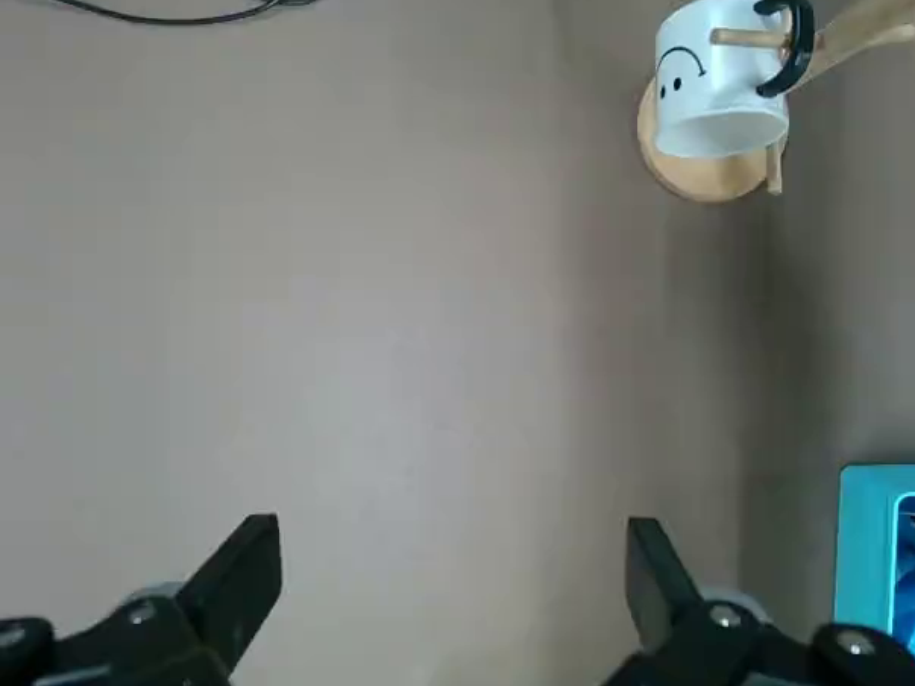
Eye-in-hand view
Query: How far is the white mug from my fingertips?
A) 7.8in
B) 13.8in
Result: B
